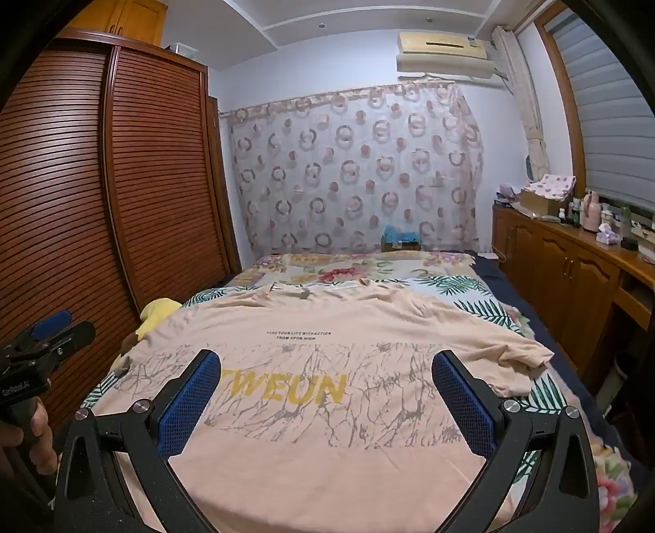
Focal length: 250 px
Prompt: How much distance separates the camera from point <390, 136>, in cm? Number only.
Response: 186.5

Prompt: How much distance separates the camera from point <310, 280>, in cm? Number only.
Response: 127.3

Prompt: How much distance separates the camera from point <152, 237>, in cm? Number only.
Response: 93.9

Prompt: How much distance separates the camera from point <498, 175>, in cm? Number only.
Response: 174.3

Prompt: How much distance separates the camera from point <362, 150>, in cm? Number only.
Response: 196.7

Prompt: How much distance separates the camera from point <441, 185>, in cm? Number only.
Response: 190.4

